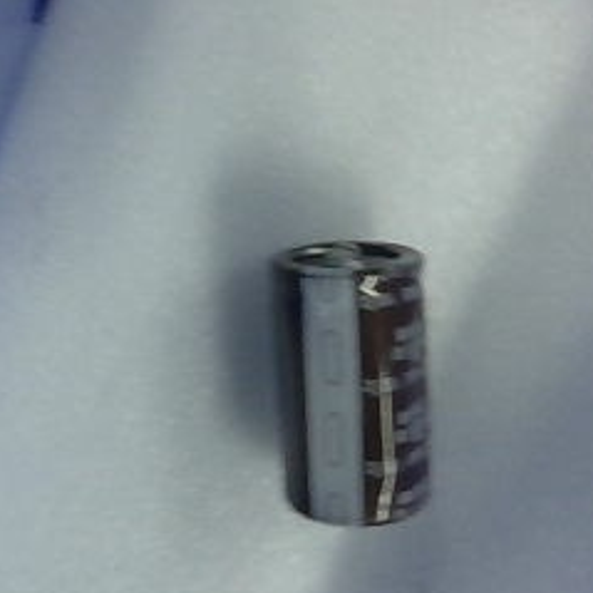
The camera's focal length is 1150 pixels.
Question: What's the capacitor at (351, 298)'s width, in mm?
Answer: That'd be about 30mm.

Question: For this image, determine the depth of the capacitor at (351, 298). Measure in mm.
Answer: Roughly 231mm from the viewpoint.

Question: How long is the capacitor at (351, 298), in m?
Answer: Somewhere around 0.060m.

